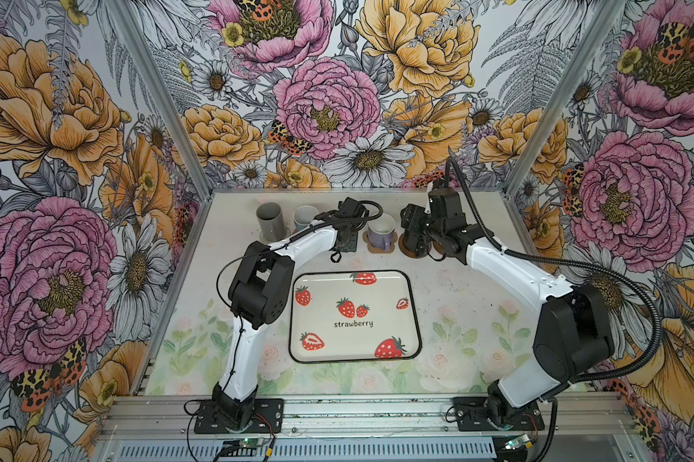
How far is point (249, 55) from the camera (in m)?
0.90
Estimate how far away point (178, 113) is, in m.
1.03
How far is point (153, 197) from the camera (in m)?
0.95
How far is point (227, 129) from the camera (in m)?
1.08
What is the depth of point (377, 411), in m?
0.77
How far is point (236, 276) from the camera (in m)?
0.58
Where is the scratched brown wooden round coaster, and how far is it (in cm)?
(401, 240), 107.5 cm
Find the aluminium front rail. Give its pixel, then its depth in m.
(607, 415), 0.771 m
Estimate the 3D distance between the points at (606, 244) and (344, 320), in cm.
71.8
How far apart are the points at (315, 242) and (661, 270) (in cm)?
74.5
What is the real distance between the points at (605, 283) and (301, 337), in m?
0.81
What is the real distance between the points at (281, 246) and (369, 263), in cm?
48.4
